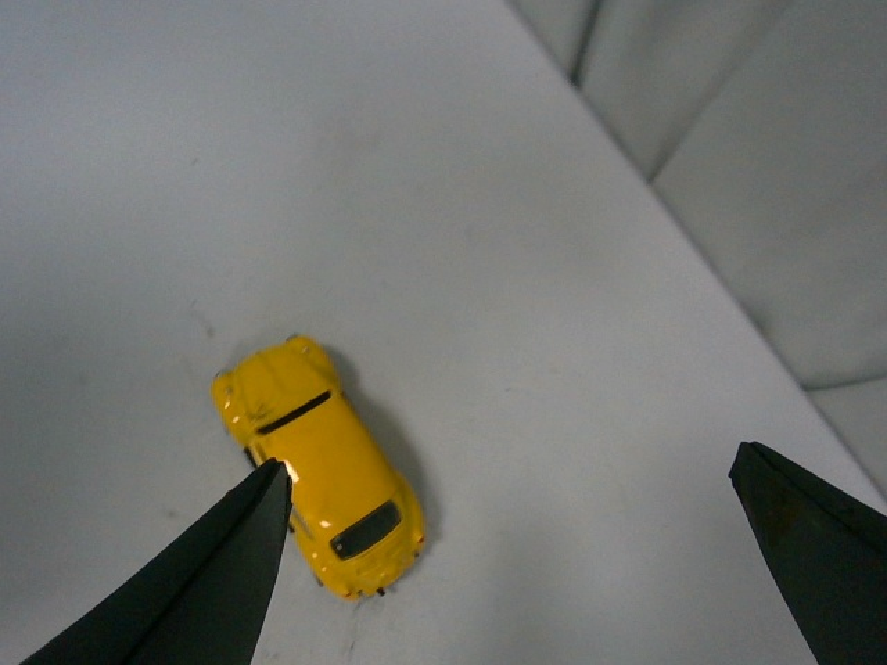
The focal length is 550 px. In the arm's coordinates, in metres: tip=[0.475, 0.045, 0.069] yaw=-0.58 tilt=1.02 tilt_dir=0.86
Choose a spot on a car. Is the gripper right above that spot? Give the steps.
Car: pixel (284, 408)
Spot straight below the gripper: (387, 548)
Offset right in the image ≈ -0.047 m
Offset up in the image ≈ 0.053 m
Image right, in the arm's axes = (cos(yaw), sin(yaw)) = (cos(-0.58), sin(-0.58)) = (0.836, -0.548)
Image up, in the arm's axes = (-sin(yaw), cos(yaw)) = (0.548, 0.836)
Move = offset right · image right + offset up · image up = -0.047 · (0.836, -0.548) + 0.053 · (0.548, 0.836) = (-0.010, 0.070) m
Goal = tip + move = (0.475, 0.045) + (-0.010, 0.070) = (0.465, 0.115) m
Distance to move = √((-0.010)² + 0.070²) = 0.071 m
Lined up (within 0.02 m)? 0.071 ≥ 0.02, so no
